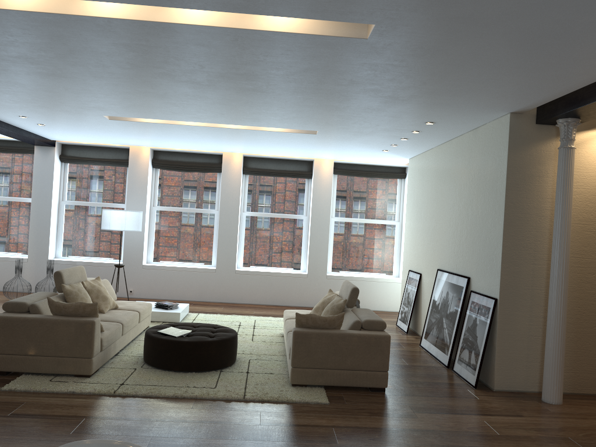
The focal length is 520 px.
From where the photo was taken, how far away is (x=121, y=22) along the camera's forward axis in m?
3.63

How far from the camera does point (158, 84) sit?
5.26 m

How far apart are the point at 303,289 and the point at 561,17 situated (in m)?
7.90

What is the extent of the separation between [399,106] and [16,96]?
4.58 meters

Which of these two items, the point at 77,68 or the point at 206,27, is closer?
the point at 206,27

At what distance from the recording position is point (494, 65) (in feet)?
13.3

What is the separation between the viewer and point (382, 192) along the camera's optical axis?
10899 millimetres

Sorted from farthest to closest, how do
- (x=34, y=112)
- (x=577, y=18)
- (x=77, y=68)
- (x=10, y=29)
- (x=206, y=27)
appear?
(x=34, y=112), (x=77, y=68), (x=10, y=29), (x=206, y=27), (x=577, y=18)

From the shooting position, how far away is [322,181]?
10453 millimetres

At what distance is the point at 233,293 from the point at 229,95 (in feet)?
18.3

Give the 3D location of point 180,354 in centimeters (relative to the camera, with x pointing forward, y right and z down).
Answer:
(543, -124, 138)

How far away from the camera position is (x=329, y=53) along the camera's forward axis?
4.02 meters

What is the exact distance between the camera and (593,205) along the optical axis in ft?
18.4

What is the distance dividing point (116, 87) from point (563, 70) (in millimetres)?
4291

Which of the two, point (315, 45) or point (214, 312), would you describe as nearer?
point (315, 45)

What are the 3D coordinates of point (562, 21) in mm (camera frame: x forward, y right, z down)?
(3176, 1628, -1241)

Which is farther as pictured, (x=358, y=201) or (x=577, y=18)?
(x=358, y=201)

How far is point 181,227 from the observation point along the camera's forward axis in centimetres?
1063

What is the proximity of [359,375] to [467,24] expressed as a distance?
3.44 metres

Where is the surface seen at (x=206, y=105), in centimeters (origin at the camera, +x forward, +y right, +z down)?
(612, -108, -140)

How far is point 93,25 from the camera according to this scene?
3.72m

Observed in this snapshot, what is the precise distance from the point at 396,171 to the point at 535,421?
6787 mm

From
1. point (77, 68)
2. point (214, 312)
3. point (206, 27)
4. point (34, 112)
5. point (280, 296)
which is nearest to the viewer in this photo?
point (206, 27)
